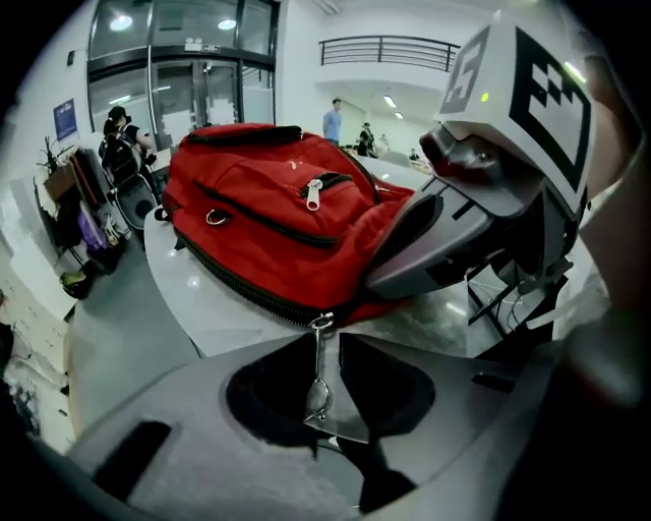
Question: What's the camera's distance to the backpack at (274, 214) in m?
Answer: about 0.147 m

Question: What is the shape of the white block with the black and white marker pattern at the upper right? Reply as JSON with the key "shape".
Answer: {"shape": "cube"}

Question: the depth at the point at (330, 149) in m?
Answer: about 0.248 m

Question: If I'm looking through this camera, how far away is the point at (300, 173) in m?
Answer: about 0.168 m

Question: Need depth of the point at (387, 314) from the camera. Measure in m.
Answer: about 0.135 m

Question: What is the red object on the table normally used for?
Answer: carrying belongings

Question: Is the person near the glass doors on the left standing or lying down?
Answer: The person is standing.

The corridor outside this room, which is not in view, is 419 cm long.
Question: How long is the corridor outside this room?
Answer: 419 cm

